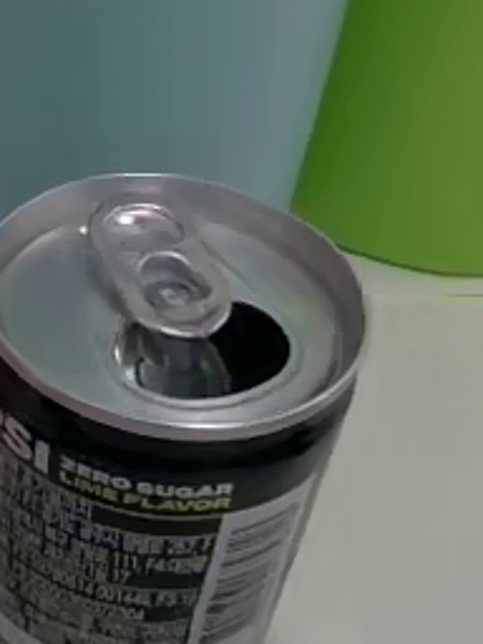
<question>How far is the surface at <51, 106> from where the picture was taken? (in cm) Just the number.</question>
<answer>17.9</answer>
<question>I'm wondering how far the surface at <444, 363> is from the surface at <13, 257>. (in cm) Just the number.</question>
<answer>18.9</answer>
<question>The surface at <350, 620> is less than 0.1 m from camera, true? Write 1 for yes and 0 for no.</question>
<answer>0</answer>
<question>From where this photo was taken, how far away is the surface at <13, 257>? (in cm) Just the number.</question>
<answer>13.2</answer>
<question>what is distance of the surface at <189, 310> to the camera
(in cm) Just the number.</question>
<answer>13.2</answer>
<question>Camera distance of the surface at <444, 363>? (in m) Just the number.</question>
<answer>0.297</answer>
